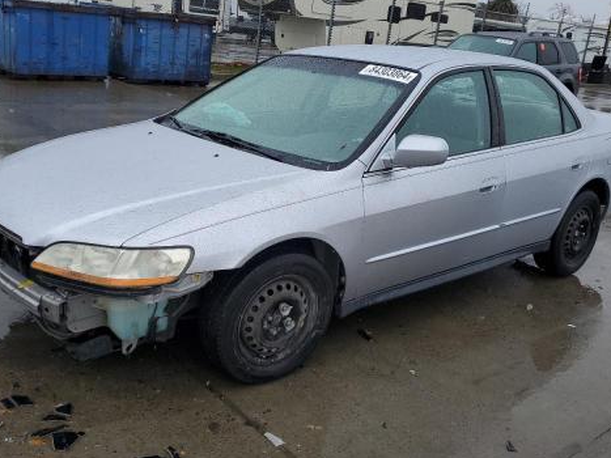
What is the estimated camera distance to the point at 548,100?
4.87 metres

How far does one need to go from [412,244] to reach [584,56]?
3113 centimetres

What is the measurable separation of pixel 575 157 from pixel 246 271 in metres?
2.80

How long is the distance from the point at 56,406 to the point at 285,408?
3.34ft

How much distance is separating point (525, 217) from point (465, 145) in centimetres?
77

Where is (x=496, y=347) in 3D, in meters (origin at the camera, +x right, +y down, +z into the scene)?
(1.10, 0.68, 4.12)

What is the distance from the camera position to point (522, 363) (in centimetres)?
396

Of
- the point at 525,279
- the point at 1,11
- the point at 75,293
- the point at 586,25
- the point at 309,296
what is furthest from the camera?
the point at 586,25

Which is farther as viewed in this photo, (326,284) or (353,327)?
(353,327)

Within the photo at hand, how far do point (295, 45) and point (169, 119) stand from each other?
58.8 ft

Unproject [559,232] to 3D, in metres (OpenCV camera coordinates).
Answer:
(1.80, 0.02, 5.04)

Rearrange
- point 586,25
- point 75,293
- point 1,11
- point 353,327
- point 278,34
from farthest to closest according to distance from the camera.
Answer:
point 586,25 > point 278,34 > point 1,11 > point 353,327 > point 75,293

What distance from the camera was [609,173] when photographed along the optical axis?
17.2 ft

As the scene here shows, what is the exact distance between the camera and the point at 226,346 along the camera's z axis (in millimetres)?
3165

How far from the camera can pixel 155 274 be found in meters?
2.81

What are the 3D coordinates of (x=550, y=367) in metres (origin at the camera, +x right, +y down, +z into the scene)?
(1.35, 0.76, 3.95)

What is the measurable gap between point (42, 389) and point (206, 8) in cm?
2712

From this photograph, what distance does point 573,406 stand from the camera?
356cm

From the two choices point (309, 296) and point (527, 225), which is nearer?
point (309, 296)

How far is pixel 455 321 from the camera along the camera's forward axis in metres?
4.41

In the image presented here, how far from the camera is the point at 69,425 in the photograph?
2945 mm

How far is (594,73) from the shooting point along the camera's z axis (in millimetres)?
26715

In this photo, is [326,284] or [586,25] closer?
[326,284]
